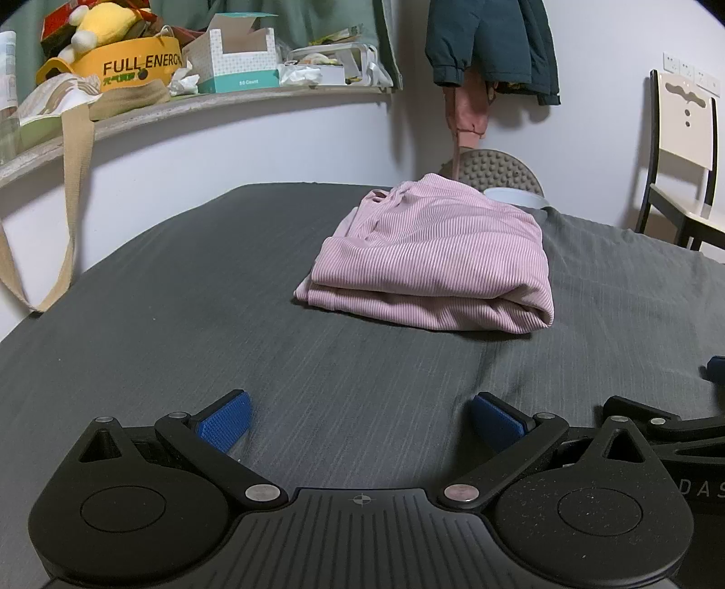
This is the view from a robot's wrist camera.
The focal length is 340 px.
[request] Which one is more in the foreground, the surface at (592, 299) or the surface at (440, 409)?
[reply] the surface at (440, 409)
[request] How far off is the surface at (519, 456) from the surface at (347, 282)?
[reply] about 147 millimetres
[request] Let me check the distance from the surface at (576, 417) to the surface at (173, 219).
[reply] about 444 millimetres
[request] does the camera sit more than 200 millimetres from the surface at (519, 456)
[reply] no
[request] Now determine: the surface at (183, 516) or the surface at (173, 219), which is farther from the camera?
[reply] the surface at (173, 219)
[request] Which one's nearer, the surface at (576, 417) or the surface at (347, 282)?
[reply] the surface at (576, 417)
